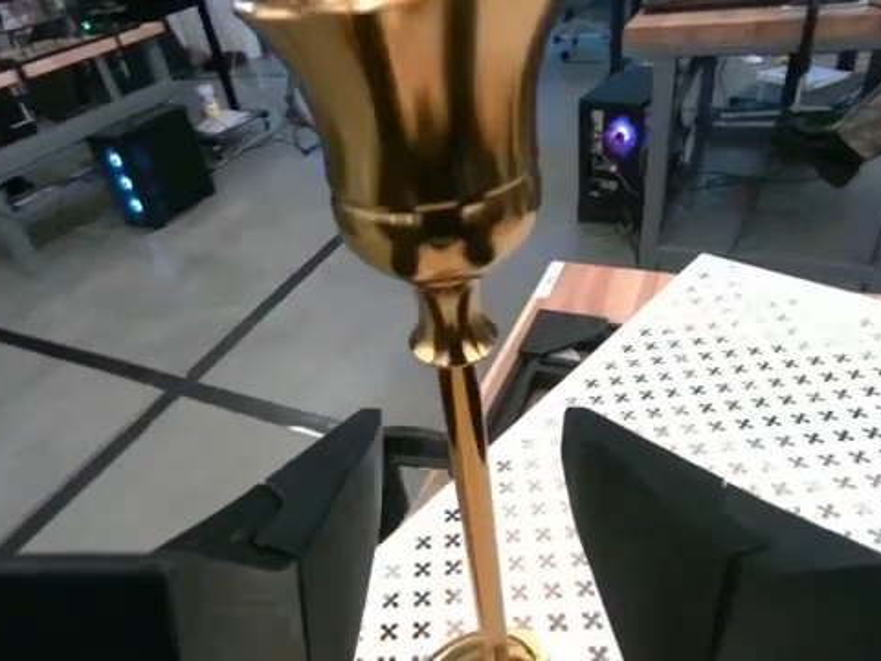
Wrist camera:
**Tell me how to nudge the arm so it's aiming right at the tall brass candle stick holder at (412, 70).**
Left 0.011 meters, up 0.061 meters.

